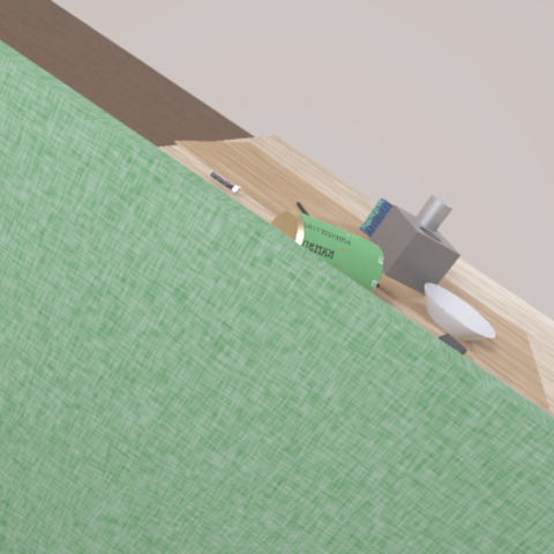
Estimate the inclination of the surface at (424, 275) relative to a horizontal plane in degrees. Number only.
90
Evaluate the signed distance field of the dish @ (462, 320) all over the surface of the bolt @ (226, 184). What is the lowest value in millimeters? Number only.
275
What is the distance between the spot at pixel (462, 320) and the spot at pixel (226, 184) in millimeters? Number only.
374
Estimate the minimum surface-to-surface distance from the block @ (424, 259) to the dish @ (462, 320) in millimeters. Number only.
13
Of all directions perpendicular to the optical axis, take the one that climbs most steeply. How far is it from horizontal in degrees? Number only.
68
